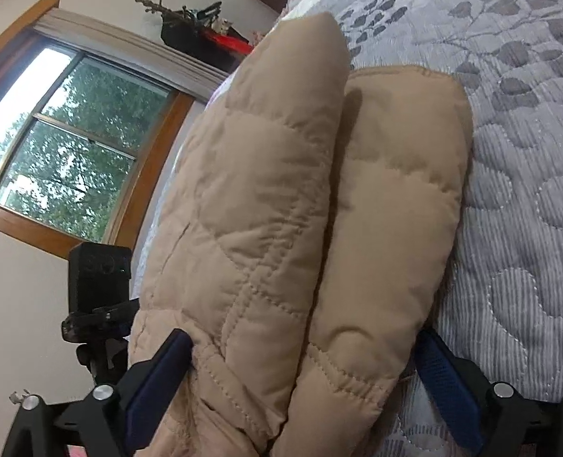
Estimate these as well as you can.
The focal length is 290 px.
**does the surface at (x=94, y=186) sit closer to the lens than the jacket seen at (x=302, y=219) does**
no

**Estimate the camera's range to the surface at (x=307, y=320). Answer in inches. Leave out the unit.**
3.6

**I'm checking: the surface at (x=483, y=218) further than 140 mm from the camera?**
no

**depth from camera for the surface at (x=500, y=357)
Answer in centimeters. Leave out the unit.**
6.4

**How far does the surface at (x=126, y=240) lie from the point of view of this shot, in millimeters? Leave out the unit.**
1656

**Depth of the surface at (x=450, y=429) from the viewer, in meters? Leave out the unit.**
0.060

